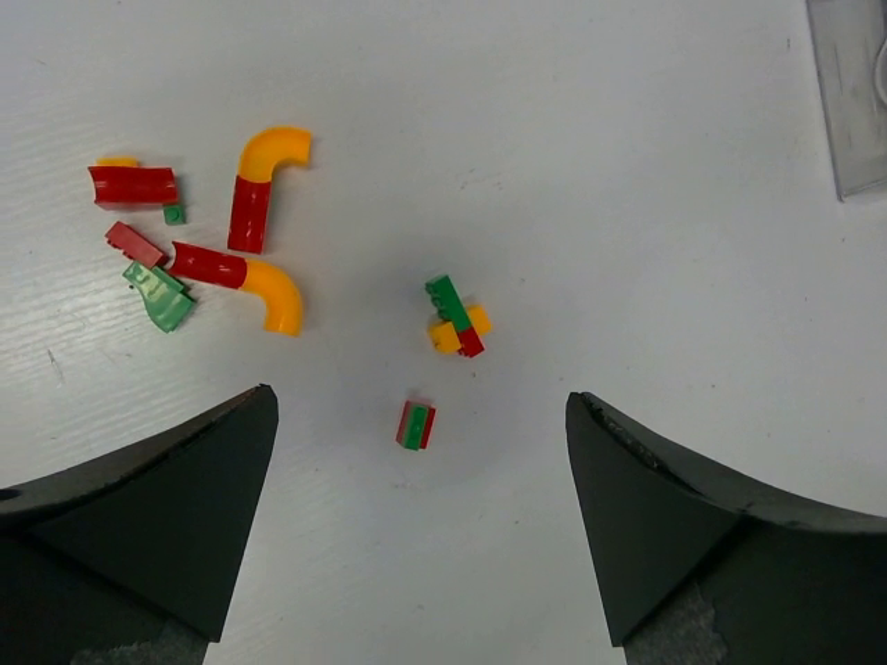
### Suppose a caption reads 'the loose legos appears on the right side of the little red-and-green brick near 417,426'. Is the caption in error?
Yes.

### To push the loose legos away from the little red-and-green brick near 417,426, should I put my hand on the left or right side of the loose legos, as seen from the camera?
Right.

